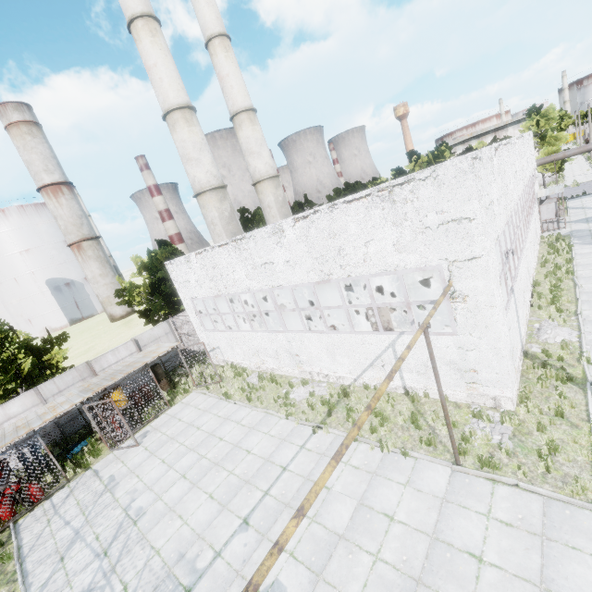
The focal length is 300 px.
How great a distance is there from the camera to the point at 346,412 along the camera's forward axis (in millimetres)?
12117

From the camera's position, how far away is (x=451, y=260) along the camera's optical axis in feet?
28.9

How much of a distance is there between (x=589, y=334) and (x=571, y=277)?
6.35 m

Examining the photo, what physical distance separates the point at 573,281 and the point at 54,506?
2712cm

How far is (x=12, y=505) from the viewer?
13.5 meters

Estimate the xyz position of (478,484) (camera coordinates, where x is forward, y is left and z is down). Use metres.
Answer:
(7.79, -4.81, 4.95)

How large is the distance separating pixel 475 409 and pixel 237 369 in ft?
45.5

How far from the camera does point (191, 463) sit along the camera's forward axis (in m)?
12.3

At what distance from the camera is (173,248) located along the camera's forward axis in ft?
84.9

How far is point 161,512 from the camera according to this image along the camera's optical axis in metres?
10.4

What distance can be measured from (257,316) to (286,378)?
32.6 feet

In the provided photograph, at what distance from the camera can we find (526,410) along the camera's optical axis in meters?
9.26

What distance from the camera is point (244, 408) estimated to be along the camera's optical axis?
585 inches

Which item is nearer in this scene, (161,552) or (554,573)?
(554,573)

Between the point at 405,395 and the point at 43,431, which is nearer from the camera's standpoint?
the point at 405,395

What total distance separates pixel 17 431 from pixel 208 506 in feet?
34.5

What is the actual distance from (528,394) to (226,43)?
33.5 metres

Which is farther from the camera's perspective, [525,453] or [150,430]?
[150,430]

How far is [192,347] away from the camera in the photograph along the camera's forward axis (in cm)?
2316

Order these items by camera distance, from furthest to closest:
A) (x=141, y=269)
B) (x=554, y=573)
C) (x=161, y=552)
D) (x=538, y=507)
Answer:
(x=141, y=269) → (x=161, y=552) → (x=538, y=507) → (x=554, y=573)

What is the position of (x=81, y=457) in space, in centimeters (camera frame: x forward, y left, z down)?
(1541, 1115, 840)

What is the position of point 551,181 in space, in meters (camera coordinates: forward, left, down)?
(42.12, -36.40, -16.26)

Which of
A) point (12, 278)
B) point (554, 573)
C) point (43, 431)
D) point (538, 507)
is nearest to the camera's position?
point (554, 573)
